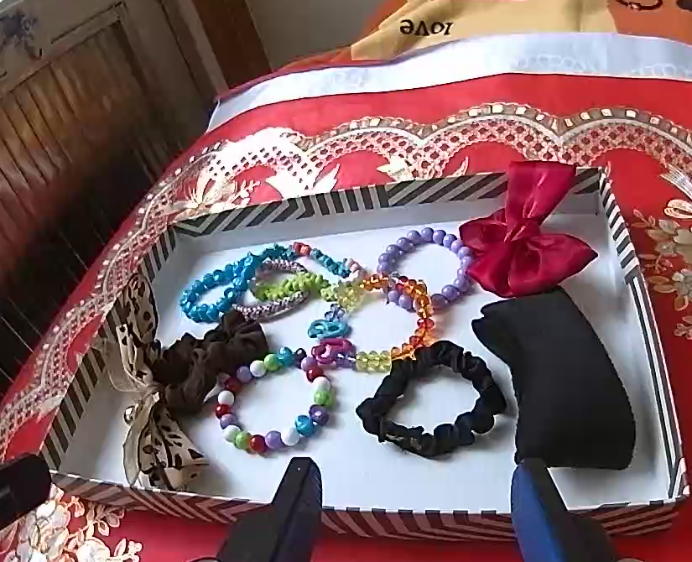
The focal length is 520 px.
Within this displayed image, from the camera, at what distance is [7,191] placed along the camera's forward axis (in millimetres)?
502

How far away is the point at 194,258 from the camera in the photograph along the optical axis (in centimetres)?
41.4

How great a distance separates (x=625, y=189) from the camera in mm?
326

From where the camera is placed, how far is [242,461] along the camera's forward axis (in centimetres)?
25.7

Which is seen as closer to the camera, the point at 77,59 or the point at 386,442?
the point at 386,442

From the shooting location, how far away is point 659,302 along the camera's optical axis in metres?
0.252

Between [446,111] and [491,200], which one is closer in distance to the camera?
[491,200]

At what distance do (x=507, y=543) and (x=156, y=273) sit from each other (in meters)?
0.313

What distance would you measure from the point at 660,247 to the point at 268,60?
76.9cm

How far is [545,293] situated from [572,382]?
64mm

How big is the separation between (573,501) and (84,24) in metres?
0.726

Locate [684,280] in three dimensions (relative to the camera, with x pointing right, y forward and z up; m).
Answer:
(0.197, 0.257, 0.005)

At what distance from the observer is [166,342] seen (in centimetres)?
35.0

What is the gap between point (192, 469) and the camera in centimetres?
24.2

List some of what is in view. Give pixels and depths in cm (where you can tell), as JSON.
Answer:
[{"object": "shallow striped-edge white tray", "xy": [488, 523], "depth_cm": 16.9}, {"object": "black scrunchie", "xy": [434, 402], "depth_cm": 24.9}, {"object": "red bow", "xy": [526, 242], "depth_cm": 27.6}, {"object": "multicolour bead bracelet", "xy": [274, 406]}]

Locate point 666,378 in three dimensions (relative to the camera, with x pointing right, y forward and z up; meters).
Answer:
(0.129, 0.179, -0.037)

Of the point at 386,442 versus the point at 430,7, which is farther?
the point at 430,7

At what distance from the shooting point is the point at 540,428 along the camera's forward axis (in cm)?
18.5
